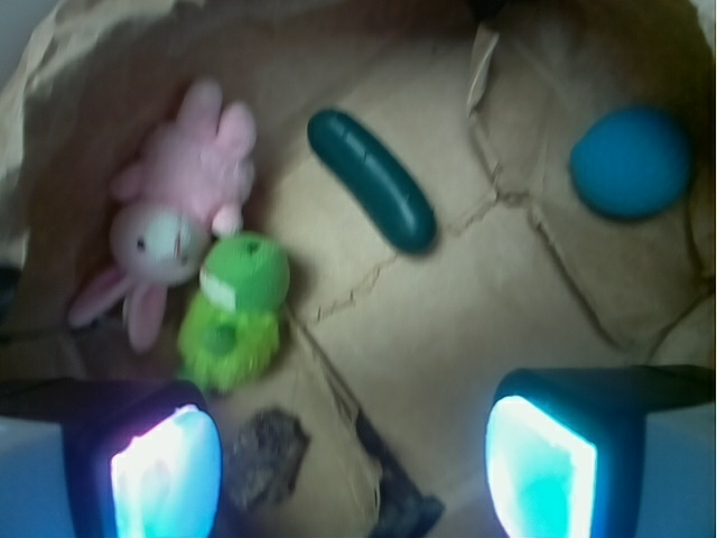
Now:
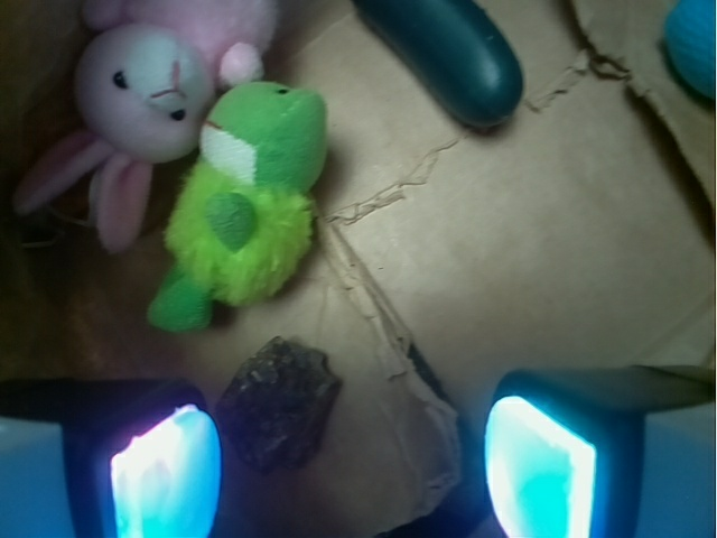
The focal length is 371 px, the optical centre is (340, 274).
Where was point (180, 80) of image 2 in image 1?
[181, 245]
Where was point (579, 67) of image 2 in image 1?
[491, 198]
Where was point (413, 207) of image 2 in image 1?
[362, 310]
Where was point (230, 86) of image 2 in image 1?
[220, 236]
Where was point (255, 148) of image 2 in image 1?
[235, 288]
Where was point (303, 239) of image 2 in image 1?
[273, 343]
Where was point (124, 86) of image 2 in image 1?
[143, 249]
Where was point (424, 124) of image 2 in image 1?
[369, 246]
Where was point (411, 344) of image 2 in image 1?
[359, 414]
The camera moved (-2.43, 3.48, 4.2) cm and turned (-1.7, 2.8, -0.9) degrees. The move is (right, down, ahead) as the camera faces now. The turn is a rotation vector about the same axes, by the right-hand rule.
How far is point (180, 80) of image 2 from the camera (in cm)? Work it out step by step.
Same point in image 1: (181, 245)
Lens distortion: too large to triangulate
Estimated depth ~ 9.6 cm
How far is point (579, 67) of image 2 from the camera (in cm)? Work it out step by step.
Same point in image 1: (491, 198)
Lens distortion: too large to triangulate
Estimated depth ~ 12.1 cm
